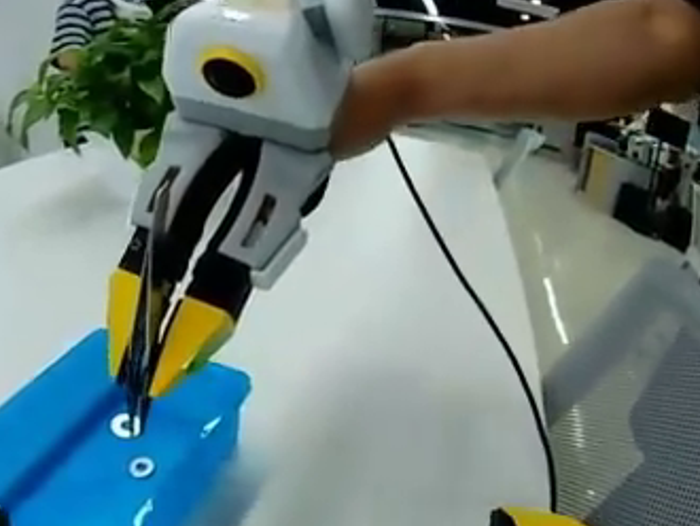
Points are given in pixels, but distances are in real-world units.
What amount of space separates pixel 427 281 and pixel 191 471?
1.293 feet

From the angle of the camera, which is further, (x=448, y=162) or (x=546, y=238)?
(x=546, y=238)

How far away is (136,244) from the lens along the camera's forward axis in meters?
0.183

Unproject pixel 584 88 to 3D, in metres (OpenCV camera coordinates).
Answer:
(0.149, -0.108, 0.234)

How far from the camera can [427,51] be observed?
9.72 inches

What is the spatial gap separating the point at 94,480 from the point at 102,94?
53.9cm

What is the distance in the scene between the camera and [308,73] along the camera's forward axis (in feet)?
0.520

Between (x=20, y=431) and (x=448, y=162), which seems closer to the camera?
(x=20, y=431)

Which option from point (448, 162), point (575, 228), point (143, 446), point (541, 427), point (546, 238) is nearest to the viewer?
point (143, 446)

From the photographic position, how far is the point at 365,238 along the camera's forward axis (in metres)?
0.641

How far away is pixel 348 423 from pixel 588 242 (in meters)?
3.964

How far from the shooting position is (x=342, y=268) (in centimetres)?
54.1

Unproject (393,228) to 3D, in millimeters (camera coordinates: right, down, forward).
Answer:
(69, -55, 704)

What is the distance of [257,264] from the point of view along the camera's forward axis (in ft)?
0.604

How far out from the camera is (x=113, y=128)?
1.759 ft

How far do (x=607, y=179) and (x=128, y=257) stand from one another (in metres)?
5.453

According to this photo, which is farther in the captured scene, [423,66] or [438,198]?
[438,198]

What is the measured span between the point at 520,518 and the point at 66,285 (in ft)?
1.557

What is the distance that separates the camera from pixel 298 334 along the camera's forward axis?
400 millimetres

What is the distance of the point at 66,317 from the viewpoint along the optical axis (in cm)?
36.3

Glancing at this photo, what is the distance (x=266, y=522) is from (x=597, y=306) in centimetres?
278.9

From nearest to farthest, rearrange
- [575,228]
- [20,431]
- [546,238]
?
[20,431]
[546,238]
[575,228]

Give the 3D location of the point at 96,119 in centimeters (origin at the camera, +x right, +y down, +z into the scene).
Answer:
(-33.9, -21.2, 53.0)
